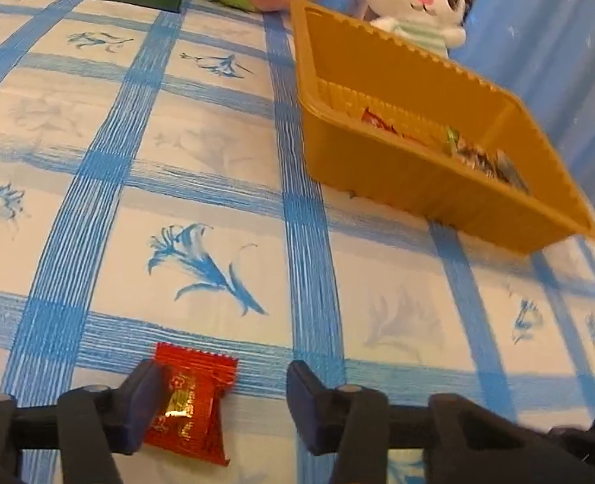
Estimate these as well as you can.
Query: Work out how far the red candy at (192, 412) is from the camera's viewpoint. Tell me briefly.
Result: From where the picture was taken, the red candy at (192, 412) is about 0.148 meters away.
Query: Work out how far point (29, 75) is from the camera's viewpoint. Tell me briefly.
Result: From where the picture was taken, point (29, 75) is about 0.269 meters away.
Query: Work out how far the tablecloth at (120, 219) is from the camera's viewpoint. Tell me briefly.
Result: From where the picture was taken, the tablecloth at (120, 219) is about 0.214 meters away.
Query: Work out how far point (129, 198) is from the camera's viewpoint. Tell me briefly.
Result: From where the picture was taken, point (129, 198) is about 0.226 meters away.
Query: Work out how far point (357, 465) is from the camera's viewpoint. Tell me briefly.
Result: From where the picture was taken, point (357, 465) is about 0.069 meters away.
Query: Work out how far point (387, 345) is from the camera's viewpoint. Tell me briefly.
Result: From where the picture was taken, point (387, 345) is about 0.227 meters away.
